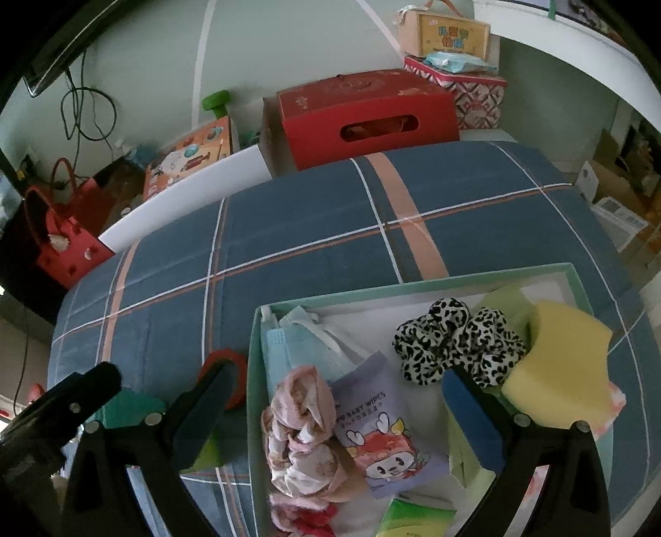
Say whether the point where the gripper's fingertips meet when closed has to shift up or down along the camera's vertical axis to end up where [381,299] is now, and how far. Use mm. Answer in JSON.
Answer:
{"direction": "up", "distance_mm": 30}

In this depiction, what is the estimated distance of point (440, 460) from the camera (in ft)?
0.407

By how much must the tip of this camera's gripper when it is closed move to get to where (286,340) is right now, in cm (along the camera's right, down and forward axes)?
(-3.7, 0.0, 5.7)

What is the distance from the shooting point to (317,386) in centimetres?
13.8

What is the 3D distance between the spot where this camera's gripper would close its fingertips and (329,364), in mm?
52

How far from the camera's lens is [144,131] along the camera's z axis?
44.6 centimetres

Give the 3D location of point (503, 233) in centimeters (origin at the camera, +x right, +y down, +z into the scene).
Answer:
(18.1, -6.3, 22.5)

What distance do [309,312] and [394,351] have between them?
76 mm

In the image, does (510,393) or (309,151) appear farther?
(309,151)

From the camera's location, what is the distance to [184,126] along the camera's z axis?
49.2 centimetres

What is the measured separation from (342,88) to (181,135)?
45.5 centimetres

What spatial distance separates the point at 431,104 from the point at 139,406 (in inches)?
24.47

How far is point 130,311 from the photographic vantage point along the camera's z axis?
28.1cm

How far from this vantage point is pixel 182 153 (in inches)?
16.29

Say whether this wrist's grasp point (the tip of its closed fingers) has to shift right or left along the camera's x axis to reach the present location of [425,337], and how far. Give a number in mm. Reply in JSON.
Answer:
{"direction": "right", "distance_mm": 63}

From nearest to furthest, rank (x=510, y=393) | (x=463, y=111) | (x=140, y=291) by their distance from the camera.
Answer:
(x=510, y=393), (x=140, y=291), (x=463, y=111)

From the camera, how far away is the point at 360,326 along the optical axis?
0.685ft

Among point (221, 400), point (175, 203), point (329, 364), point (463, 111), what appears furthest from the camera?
point (463, 111)

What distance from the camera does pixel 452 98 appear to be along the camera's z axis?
352mm

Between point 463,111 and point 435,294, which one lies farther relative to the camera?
point 463,111

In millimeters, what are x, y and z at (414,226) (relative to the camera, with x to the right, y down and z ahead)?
(83, -68, 252)

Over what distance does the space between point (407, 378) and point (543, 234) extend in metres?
0.230

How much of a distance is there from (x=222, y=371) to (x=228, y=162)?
37.1 cm

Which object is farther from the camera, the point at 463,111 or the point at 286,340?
the point at 463,111

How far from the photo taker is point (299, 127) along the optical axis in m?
0.371

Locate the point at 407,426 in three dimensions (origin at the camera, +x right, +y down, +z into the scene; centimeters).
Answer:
(4.4, 8.1, 13.3)

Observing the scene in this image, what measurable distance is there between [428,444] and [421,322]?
0.303 ft
